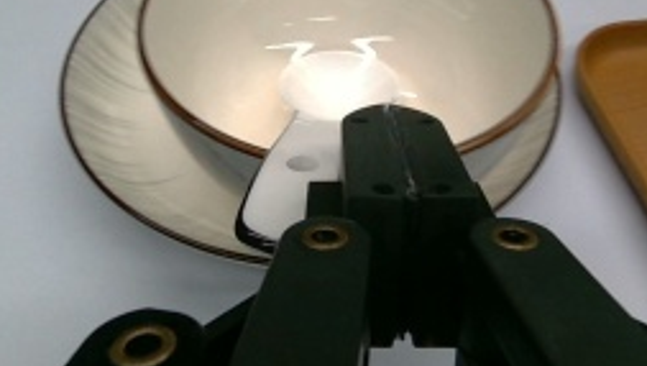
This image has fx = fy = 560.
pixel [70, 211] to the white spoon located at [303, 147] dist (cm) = 12.0
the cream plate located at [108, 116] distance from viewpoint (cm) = 20.3
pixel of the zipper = No zipper in this image.
